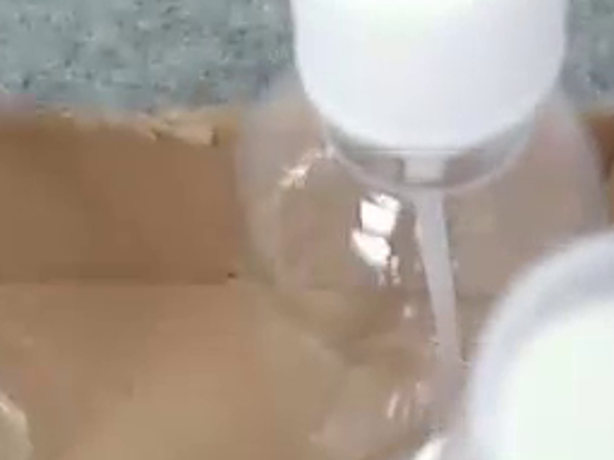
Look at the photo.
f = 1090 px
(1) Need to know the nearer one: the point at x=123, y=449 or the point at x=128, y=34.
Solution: the point at x=123, y=449
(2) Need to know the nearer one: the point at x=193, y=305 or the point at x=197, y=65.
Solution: the point at x=193, y=305
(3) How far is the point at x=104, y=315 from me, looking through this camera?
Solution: 10.7 inches
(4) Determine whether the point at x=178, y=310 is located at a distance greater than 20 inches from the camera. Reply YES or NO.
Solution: NO
